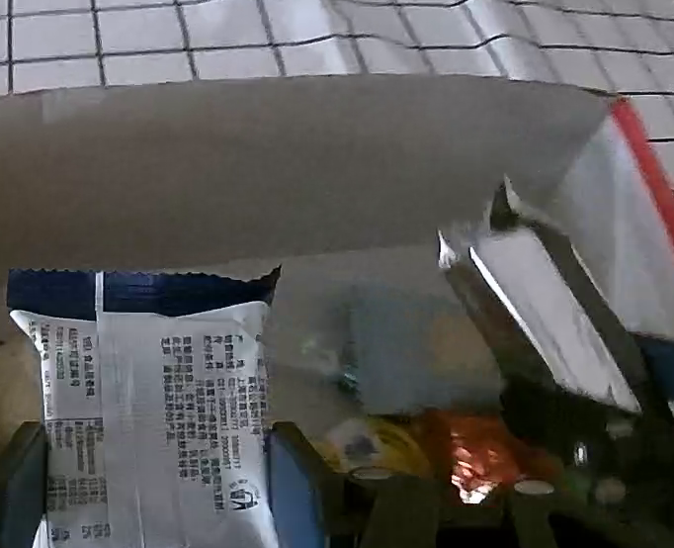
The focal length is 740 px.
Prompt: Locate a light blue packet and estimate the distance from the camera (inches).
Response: (414, 346), 12.0 in

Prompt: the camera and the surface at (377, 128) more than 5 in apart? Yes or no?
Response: yes

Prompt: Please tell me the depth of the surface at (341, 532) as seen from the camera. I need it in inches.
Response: ~3.9 in

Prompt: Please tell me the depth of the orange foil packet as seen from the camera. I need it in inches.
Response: ~10.8 in

